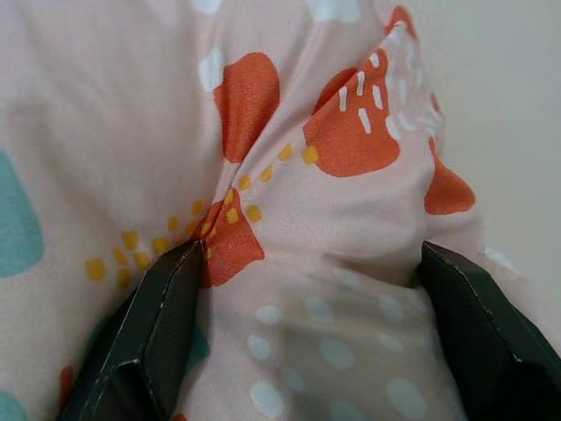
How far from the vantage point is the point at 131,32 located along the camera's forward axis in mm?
94

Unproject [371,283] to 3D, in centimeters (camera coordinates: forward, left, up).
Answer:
(9.2, -2.4, -2.0)

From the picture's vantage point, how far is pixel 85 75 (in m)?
0.08

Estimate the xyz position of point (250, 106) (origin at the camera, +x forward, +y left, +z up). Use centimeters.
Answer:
(9.8, 0.8, 2.7)

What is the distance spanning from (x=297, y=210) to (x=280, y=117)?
27 millimetres

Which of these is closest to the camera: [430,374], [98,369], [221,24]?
[98,369]

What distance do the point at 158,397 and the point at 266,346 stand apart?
2.7 cm

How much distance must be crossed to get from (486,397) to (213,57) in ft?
0.36

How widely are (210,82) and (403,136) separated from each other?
57mm

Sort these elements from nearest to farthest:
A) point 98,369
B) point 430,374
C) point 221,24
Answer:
point 98,369, point 430,374, point 221,24

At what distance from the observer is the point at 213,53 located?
0.10m

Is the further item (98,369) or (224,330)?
(224,330)

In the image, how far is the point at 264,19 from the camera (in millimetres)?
111

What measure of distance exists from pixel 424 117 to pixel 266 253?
0.272ft

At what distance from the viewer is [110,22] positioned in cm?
9.0

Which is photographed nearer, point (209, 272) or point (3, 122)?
point (3, 122)

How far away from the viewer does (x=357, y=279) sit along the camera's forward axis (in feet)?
0.30

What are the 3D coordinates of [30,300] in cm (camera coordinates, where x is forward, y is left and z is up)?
(6.9, 4.9, -1.9)

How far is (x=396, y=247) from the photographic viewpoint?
3.99 inches

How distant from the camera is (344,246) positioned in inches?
3.91

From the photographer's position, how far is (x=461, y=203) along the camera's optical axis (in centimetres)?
11.6

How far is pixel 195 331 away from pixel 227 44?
0.08 m

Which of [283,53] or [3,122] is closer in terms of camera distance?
[3,122]
